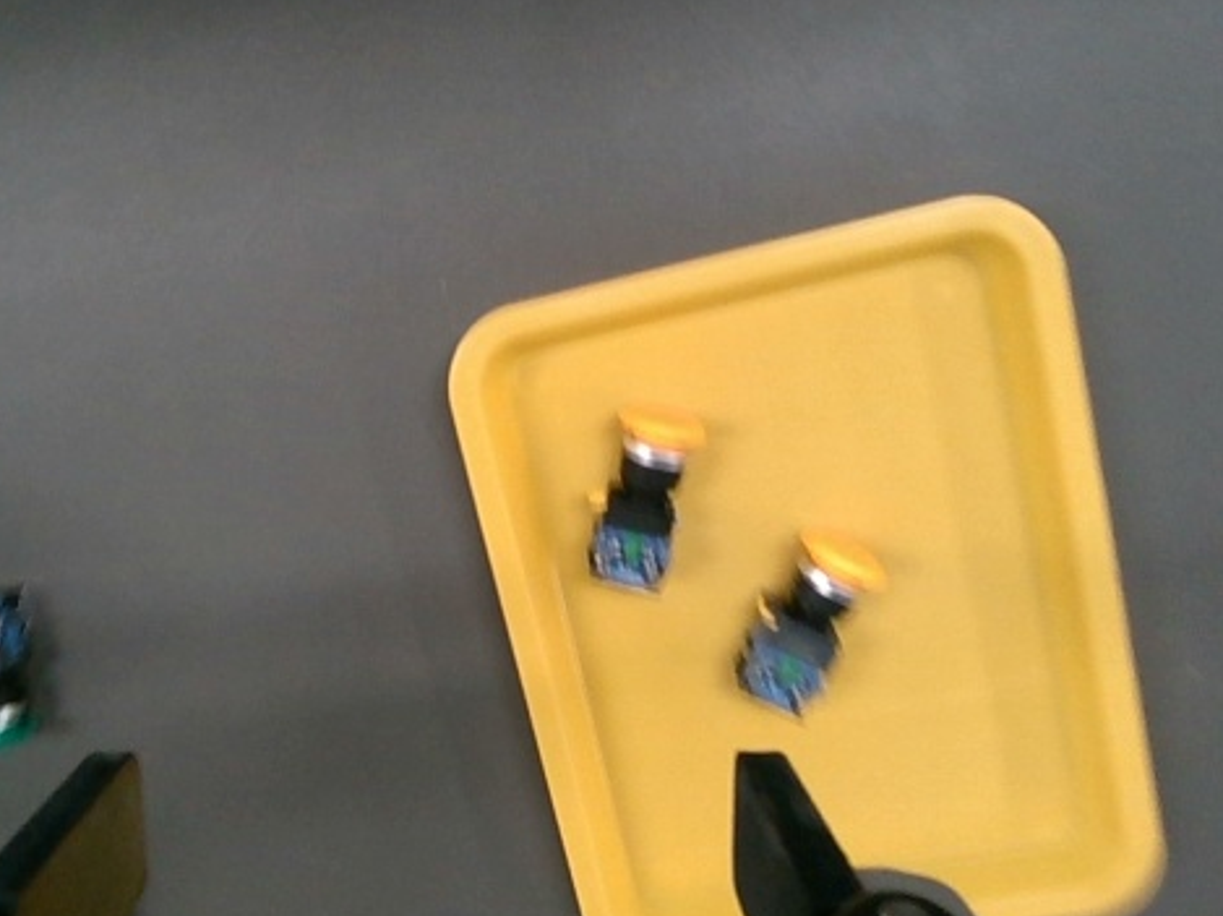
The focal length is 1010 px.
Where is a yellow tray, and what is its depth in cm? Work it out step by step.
Pixel: (880, 374)
Endpoints: (519, 673), (1112, 541)
Size in pixels = sqrt((1112 - 519)**2 + (673 - 541)**2) = 608 px
Physical size ~ 27.0 cm
Depth = focal length * physical size / size in pixels = 1010 * 27.0 / 608 = 44.9 cm
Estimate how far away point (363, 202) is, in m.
0.477
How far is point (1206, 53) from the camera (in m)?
0.423
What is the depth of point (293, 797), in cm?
53.2
